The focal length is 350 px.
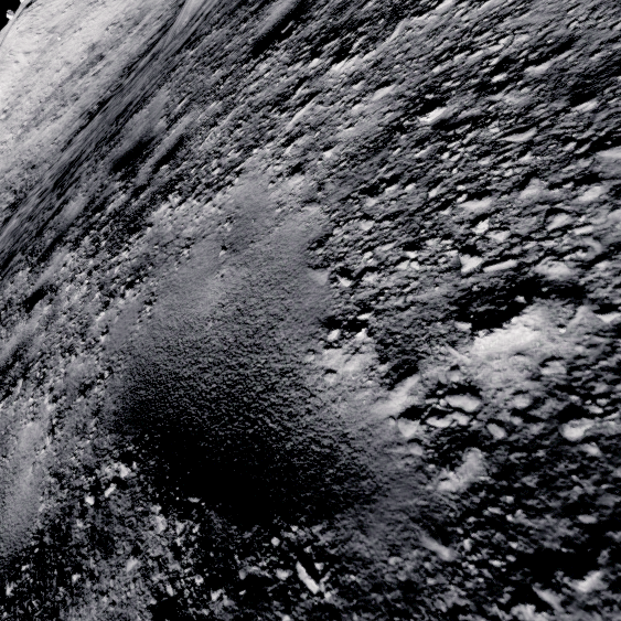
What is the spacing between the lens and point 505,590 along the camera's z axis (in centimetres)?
58

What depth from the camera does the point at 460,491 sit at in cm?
68

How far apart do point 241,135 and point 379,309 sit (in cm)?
180

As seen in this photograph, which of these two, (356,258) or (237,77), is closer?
(356,258)

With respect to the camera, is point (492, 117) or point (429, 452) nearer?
point (429, 452)

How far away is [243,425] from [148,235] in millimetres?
1896

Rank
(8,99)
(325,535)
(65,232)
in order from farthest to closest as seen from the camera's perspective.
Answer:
1. (8,99)
2. (65,232)
3. (325,535)

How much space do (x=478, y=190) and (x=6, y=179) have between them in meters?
47.7

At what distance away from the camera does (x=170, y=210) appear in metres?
2.43

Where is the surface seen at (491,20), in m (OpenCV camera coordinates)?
(0.65, -1.04, 1.21)

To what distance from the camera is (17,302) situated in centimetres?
443

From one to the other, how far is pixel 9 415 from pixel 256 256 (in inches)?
93.5

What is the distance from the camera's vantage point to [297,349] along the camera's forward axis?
3.60ft

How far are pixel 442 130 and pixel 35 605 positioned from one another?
7.19 ft

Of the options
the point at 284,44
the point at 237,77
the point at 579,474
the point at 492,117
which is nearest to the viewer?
the point at 579,474

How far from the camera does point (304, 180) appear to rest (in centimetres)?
152

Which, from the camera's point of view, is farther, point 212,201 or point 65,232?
point 65,232

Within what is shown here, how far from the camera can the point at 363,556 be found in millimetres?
731

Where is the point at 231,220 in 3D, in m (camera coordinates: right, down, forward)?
(-0.41, -0.47, 1.80)

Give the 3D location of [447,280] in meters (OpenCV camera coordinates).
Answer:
(0.34, -0.08, 0.89)

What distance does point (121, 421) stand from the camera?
5.07 ft

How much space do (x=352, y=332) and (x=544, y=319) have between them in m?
0.45

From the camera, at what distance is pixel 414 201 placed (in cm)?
107
